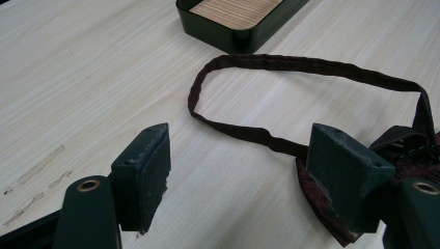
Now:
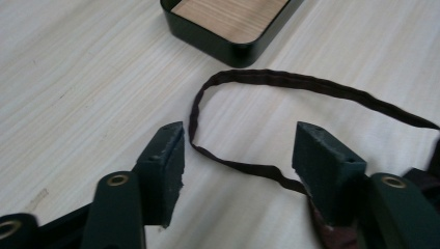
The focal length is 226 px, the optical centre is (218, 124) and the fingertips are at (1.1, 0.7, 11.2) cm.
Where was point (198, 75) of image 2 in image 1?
[204, 62]
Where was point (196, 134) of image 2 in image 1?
[197, 106]
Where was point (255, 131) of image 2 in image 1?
[251, 105]
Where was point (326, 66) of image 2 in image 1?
[321, 55]
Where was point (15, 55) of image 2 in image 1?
[57, 49]
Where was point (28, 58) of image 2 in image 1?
[67, 51]
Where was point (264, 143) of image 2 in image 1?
[257, 116]
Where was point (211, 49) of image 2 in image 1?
[217, 42]
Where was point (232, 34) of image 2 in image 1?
[235, 27]
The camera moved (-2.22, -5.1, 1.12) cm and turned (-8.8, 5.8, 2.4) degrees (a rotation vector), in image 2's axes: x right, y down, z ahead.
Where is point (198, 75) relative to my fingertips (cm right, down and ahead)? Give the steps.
Same point in image 1: (204, 62)
Lens distortion: small
With the camera's turn undone = (204, 62) rotated by (8.8, -5.8, -2.4) degrees = (176, 23)
Disparity in y = 23 - 75 = -52 px
Pixels from centre = 23 - 124 = -101 px
Depth = (focal length * move down - pixels from centre * move ahead) / disparity = (226 * (-5.1) - (-101) * 1.12) / (-52) = (-1152.6 - (-113.12)) / (-52) = -1039.48 / (-52) = 20.0 cm
Right of the camera = (x - centre x) * depth / focal length = (198 - 218) * 20.0 / 226 = -1.8 cm
Down from the camera = (y - centre y) * depth / focal length = (75 - 124) * 20.0 / 226 = -4.3 cm
Offset = (right, down, depth) - fingertips = (-1.8, -4.3, 20.0) - (1.1, 0.7, 11.2) = (-2.9, -5.0, 8.8) cm
Between the fingers? no
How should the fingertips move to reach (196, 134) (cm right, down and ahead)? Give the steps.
Same point in image 1: (197, 106)
Lens distortion: small
With the camera's turn undone = (197, 106) rotated by (8.8, -5.8, -2.4) degrees = (171, 71)
Disparity in y = 71 - 134 = -63 px
Pixels from centre = 71 - 124 = -53 px
Depth = (focal length * move down - pixels from centre * move ahead) / disparity = (226 * (-5.1) - (-53) * 1.12) / (-63) = (-1152.6 - (-59.36)) / (-63) = -1093.24 / (-63) = 17.4 cm
Right of the camera = (x - centre x) * depth / focal length = (196 - 218) * 17.4 / 226 = -1.7 cm
Down from the camera = (y - centre y) * depth / focal length = (134 - 124) * 17.4 / 226 = 0.8 cm
Offset = (right, down, depth) - fingertips = (-1.7, 0.8, 17.4) - (1.1, 0.7, 11.2) = (-2.8, 0.1, 6.2) cm
Between the fingers? no
